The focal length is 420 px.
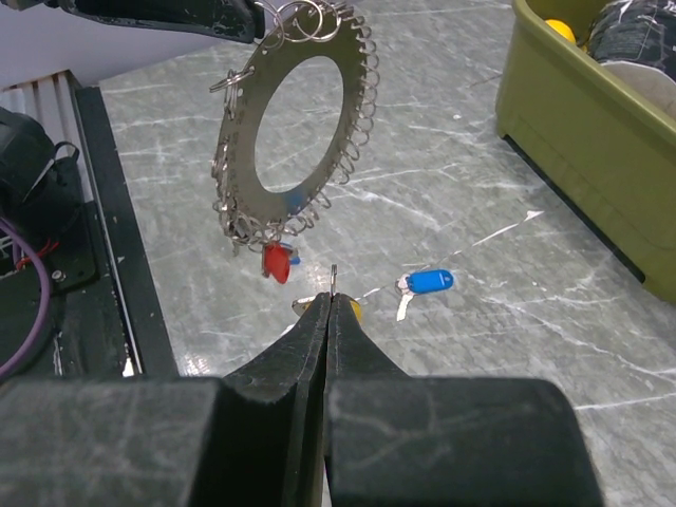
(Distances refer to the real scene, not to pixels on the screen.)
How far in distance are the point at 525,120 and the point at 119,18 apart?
0.429 meters

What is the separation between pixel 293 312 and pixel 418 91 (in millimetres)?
373

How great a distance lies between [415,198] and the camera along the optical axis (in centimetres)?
49.5

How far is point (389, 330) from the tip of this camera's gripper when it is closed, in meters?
0.273

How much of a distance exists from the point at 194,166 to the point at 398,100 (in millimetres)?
292

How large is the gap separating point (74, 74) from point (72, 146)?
0.172 meters

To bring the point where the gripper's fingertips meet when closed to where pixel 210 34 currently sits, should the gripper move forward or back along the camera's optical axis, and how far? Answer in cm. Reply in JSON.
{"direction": "forward", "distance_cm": 3.8}

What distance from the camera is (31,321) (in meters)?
0.419

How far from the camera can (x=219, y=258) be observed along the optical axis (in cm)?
46.0

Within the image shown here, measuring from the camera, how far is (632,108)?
1.102ft

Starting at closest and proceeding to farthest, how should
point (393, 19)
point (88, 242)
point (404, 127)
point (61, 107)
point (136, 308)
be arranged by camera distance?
point (136, 308), point (88, 242), point (404, 127), point (61, 107), point (393, 19)

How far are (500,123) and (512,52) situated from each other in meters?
0.095

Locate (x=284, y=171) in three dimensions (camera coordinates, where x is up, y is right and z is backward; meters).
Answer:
(0.100, -0.077, -0.522)

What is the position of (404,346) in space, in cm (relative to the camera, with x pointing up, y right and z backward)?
(-9.2, 5.6, -40.2)

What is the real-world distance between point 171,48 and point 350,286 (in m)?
0.519

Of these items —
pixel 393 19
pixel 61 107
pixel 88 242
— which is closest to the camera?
pixel 88 242

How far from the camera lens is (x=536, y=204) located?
0.484 meters

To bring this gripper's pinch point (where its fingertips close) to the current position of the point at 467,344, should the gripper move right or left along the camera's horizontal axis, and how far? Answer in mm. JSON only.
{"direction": "right", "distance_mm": 123}

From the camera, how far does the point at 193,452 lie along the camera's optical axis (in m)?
0.031

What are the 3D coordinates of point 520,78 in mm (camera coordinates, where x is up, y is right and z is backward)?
(190, 192, -454)

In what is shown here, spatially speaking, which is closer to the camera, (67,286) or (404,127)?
(67,286)

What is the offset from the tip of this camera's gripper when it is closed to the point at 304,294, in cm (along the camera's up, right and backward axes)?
(-2.6, -3.8, -28.5)

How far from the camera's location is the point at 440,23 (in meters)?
0.680

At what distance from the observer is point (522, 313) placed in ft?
1.364

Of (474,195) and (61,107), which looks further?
(61,107)

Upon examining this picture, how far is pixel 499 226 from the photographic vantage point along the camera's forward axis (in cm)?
47.0

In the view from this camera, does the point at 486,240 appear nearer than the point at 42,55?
Yes
